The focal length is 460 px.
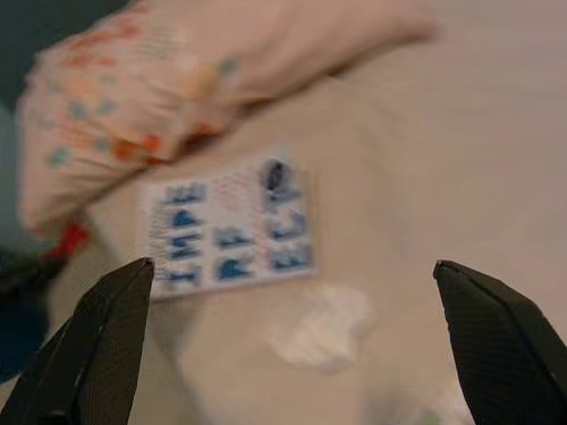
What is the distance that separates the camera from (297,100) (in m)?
0.619

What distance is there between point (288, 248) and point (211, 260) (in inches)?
3.21

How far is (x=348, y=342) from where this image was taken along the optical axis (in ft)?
1.180

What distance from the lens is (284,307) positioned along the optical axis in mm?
405

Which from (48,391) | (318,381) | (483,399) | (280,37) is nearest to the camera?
(48,391)

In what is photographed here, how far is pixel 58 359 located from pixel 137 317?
0.082 ft

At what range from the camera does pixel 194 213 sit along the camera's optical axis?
49.3 cm

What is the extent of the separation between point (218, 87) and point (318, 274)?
28.3 centimetres

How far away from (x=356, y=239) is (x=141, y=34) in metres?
0.420

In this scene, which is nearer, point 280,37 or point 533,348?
point 533,348

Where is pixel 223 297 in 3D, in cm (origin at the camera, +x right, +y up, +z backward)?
(-5.7, -8.1, -43.7)

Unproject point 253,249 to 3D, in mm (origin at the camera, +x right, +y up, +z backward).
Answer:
(-30, -36, -447)

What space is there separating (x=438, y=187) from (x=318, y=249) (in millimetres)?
126

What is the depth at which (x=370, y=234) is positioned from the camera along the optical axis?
1.404 ft

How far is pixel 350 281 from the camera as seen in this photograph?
0.401m

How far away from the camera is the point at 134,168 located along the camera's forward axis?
61.1 cm

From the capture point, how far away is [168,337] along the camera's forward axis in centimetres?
43.9

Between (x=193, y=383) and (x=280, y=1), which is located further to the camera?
(x=280, y=1)

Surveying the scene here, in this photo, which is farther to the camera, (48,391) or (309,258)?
(309,258)

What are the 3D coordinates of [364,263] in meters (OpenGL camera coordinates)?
(0.071, -0.045, -0.408)

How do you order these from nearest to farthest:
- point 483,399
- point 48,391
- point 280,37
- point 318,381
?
point 48,391
point 483,399
point 318,381
point 280,37

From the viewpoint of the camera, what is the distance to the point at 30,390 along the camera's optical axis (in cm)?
6.6

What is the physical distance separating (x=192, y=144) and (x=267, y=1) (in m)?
0.205
